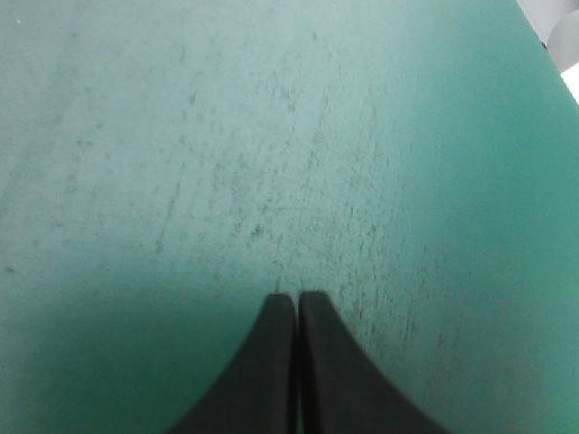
Q1. Distance from camera: which is greater, point (557,130) or the bare teal-green cover at (216,114)?
A1. Point (557,130).

Q2. point (70,187) further than 500mm from cam
A2. No.

Q3. Is it the case that point (238,295) lies farther from the camera than point (87,119)?
A3. Yes.

Q4. Point (555,309) is how far from the camera? No need to be exact.
A4. 648mm.

Q5. Range to point (51,173)? No need to be exact.
A5. 219mm.

